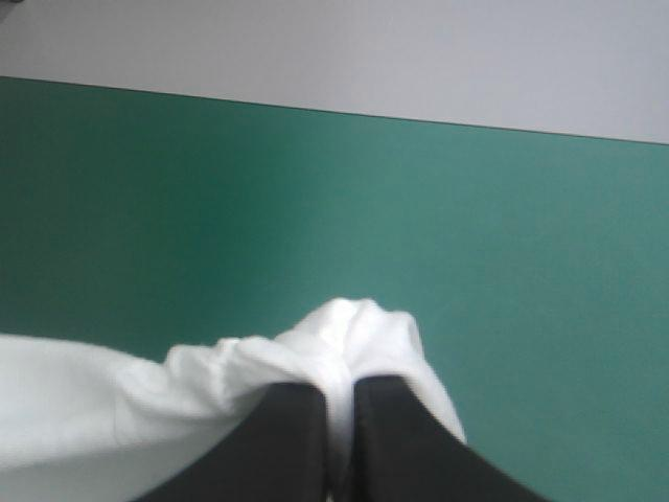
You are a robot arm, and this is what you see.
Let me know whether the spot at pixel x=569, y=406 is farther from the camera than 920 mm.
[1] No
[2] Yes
1
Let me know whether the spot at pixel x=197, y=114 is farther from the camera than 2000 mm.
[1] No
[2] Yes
1
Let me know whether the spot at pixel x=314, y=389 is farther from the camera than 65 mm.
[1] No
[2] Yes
2
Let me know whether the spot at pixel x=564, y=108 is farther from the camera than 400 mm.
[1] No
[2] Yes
2
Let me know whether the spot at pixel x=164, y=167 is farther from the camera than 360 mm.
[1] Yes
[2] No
1
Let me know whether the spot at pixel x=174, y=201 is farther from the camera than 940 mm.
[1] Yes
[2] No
2
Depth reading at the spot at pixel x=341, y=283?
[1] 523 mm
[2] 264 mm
1
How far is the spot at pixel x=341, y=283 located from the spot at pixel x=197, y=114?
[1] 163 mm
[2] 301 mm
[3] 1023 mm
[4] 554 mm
2
